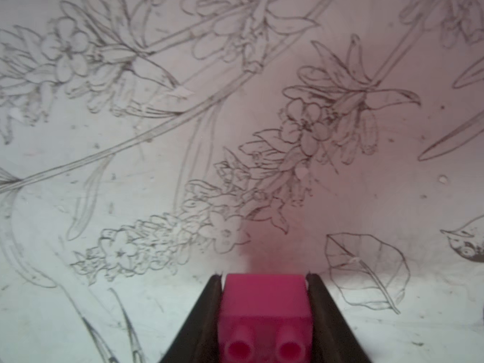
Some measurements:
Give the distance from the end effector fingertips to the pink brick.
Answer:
0.8 inches
